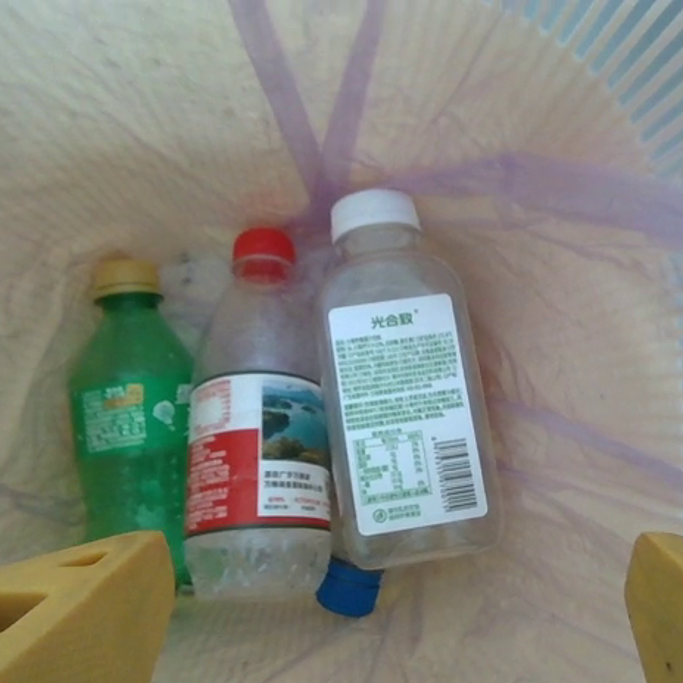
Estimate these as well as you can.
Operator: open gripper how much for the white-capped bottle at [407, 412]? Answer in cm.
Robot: approximately 6.4 cm
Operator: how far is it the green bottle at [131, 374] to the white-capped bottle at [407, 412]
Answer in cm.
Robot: approximately 12.7 cm
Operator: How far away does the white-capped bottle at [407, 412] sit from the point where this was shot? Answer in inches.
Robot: approximately 9.4 in
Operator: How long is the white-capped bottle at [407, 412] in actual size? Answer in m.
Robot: approximately 0.157 m
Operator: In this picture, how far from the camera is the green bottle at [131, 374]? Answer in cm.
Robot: approximately 26.1 cm
